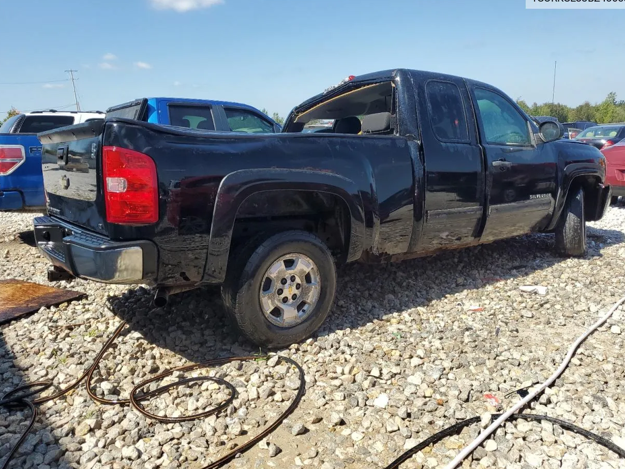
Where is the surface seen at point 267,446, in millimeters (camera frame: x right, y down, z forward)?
(-229, 1070, 2301)

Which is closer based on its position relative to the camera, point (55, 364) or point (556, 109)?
point (55, 364)

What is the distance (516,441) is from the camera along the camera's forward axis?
2287mm

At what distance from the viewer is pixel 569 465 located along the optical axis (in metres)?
2.12

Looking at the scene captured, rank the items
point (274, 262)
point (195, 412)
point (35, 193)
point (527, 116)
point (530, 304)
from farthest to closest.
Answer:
point (35, 193) > point (527, 116) > point (530, 304) > point (274, 262) > point (195, 412)

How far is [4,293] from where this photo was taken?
4.42 meters

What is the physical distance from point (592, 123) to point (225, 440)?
28.8 metres

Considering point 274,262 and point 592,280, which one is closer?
point 274,262

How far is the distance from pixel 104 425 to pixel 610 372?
3095mm

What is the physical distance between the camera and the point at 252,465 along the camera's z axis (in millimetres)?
2191

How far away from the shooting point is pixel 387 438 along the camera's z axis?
2350 mm

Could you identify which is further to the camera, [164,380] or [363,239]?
[363,239]

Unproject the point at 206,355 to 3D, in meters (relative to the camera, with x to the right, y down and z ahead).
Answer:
(-0.75, 0.86, 3.23)

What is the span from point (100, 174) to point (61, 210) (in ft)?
3.16

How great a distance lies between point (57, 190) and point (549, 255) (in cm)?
543

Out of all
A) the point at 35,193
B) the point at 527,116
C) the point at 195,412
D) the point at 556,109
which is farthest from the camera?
the point at 556,109

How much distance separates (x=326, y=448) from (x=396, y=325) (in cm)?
155

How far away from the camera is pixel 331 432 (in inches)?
95.1

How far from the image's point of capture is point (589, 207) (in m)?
5.94

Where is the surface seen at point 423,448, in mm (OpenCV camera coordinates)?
(552, 1061, 2261)

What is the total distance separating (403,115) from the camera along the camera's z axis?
382cm

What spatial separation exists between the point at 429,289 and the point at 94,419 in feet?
10.2

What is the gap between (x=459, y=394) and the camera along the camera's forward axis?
269cm
